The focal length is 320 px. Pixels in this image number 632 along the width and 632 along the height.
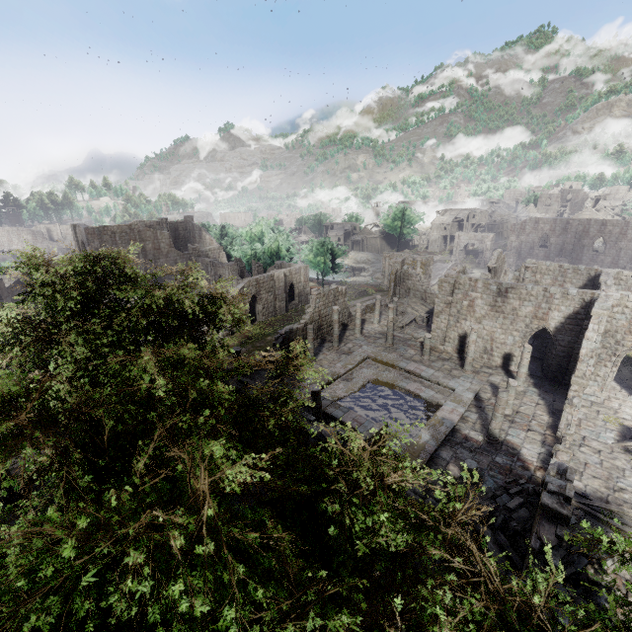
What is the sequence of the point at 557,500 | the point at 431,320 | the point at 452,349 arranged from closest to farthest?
the point at 557,500 → the point at 452,349 → the point at 431,320

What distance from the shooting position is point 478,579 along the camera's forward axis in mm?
4211

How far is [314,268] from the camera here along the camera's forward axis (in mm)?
51156

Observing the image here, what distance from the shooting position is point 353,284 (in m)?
57.9

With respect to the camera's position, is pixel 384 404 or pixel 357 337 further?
pixel 357 337

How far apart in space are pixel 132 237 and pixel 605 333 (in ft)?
172

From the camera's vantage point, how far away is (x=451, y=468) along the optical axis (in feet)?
39.4

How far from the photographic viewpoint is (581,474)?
51.4 feet

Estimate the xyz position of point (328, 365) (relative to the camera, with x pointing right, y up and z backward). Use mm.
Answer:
(1023, -4133, -26188)

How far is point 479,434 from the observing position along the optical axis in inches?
722

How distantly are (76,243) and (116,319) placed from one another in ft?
143

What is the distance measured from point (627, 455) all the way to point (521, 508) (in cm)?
852

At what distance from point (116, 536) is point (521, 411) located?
76.9 ft

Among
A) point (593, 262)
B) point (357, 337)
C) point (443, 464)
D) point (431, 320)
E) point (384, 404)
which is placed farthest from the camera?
point (593, 262)

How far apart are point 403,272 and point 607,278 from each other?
19473 millimetres

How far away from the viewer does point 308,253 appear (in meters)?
50.0

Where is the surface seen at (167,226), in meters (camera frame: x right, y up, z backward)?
(-26.90, 16.17, -57.19)

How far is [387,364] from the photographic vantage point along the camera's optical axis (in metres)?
25.9

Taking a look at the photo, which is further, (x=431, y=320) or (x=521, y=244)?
(x=521, y=244)

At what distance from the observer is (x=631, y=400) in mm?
20828

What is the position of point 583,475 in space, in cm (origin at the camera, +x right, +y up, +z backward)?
(1319, -787, -1560)

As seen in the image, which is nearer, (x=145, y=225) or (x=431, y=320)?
(x=431, y=320)

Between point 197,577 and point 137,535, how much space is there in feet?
2.39
